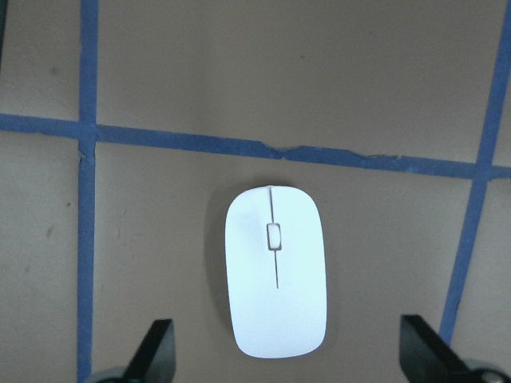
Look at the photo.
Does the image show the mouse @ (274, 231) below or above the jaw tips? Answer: above
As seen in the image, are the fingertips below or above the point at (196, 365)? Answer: above
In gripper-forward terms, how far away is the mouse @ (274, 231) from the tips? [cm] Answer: approx. 5.3 cm
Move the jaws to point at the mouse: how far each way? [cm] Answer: left: 0.2 cm / up: 2.9 cm
